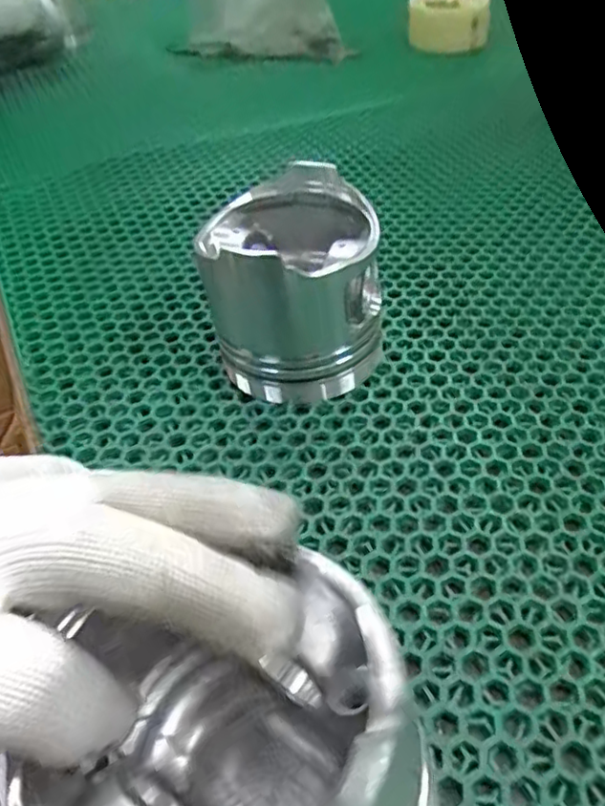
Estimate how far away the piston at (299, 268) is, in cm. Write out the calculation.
Opposite edges: (293, 161), (293, 404)
True span ≈ 12.8 cm
Span in the image = 404 − 161 = 243 px
Focal length ≈ 630 px
Distance from the camera = focal length × true span ÷ span in the image = 630 × 12.8 ÷ 243 = 33.2 cm
